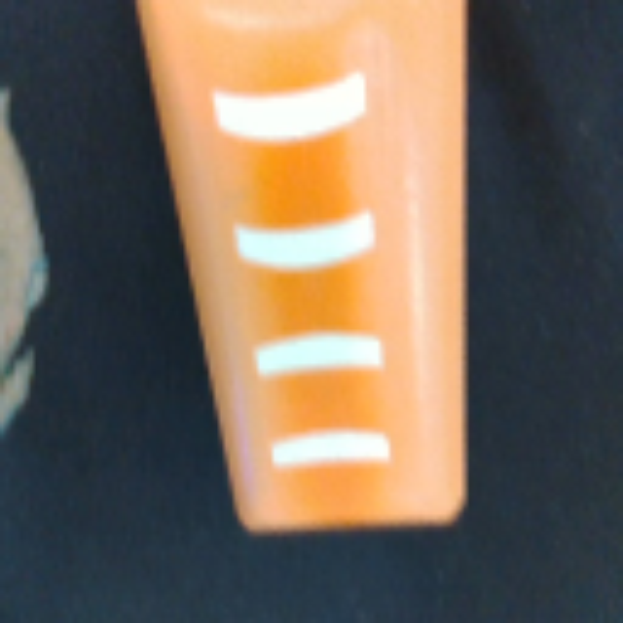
The nearer to the camera, of the spot at (x=562, y=65) and the spot at (x=513, y=435), is the spot at (x=562, y=65).
From the look of it, the spot at (x=557, y=197) is ten centimetres from the camera.
The z-distance from the camera to the spot at (x=513, y=187) is ten centimetres.
The spot at (x=518, y=182) is at a depth of ten centimetres.
